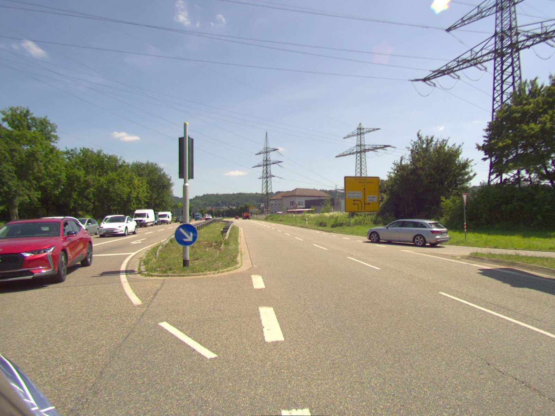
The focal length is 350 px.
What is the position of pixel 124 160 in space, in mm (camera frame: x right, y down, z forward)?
(-21185, -6364, 49071)

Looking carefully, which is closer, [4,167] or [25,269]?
[25,269]

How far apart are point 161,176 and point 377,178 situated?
58133mm

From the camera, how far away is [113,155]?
1965 inches

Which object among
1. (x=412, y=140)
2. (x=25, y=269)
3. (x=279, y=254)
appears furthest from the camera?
(x=412, y=140)

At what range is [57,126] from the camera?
45.3 metres

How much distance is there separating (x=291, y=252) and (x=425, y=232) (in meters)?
8.07

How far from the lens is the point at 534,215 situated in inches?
870

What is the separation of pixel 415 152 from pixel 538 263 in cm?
2755

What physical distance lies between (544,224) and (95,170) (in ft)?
169

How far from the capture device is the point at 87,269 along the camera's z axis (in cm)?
991

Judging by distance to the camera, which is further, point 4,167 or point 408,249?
point 4,167

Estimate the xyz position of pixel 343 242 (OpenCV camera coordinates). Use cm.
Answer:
(396, 198, 2044)

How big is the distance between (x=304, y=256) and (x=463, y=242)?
476 inches

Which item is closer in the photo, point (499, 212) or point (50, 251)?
point (50, 251)

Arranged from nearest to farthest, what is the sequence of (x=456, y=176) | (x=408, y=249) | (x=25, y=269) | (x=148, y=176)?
1. (x=25, y=269)
2. (x=408, y=249)
3. (x=456, y=176)
4. (x=148, y=176)

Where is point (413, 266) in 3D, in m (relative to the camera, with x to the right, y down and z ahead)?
(4.12, 1.72, 10.28)

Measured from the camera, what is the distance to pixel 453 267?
10085mm

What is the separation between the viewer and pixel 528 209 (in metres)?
22.1

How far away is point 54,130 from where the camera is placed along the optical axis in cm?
4527

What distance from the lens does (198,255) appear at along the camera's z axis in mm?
10992

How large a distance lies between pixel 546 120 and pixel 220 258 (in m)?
27.3

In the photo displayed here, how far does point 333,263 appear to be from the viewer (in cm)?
1076
